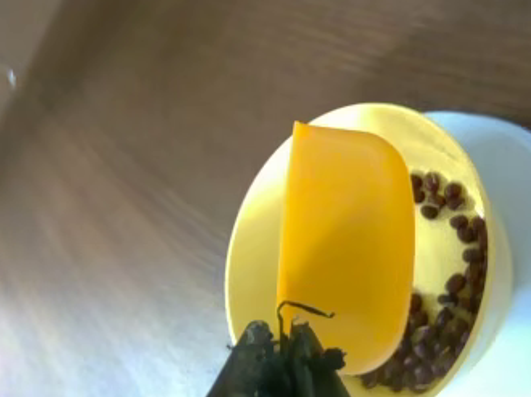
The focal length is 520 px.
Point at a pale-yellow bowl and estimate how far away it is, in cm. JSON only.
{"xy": [435, 254], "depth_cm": 21.1}
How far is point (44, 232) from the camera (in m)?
0.598
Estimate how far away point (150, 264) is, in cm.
42.9
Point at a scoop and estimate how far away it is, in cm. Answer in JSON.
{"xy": [348, 209], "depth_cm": 12.8}
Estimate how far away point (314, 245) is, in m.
0.123
